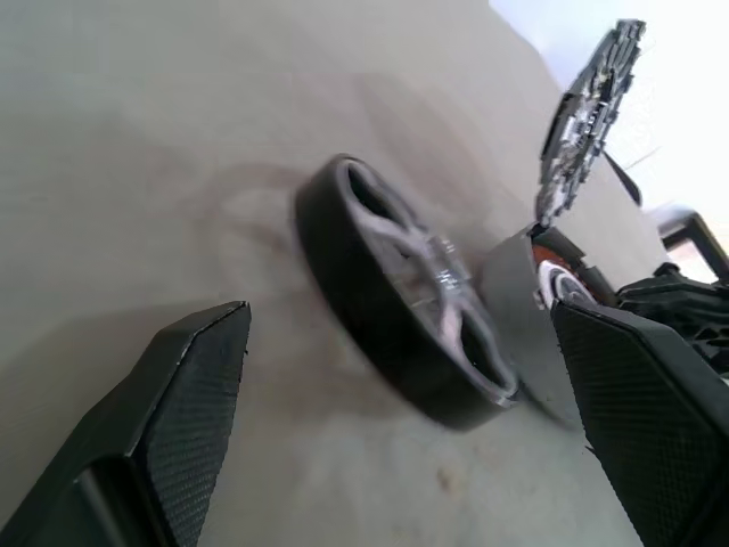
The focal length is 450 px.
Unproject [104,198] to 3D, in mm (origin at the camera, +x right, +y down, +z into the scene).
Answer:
(-58, -17, 100)

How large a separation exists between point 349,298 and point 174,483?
5.2cm

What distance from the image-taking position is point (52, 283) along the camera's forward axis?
0.083 metres

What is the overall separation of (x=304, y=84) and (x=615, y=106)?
139 millimetres

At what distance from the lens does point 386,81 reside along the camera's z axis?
24.0 cm

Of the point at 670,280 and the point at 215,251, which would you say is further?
the point at 670,280

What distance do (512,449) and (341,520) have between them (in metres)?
0.077

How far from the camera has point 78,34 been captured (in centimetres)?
11.8

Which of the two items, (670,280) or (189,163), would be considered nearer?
(189,163)

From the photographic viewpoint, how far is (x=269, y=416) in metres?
0.099

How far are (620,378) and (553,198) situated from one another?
139mm

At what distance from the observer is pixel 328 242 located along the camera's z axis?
0.340ft

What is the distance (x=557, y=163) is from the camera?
184 mm

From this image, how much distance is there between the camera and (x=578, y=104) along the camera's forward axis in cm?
17.3

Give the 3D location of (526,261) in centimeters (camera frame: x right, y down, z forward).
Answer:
(6.7, -0.5, 18.4)

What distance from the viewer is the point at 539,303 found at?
0.171m

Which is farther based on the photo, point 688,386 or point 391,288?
point 391,288

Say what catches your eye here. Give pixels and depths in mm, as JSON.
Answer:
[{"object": "rotor", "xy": [398, 296], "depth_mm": 99}]
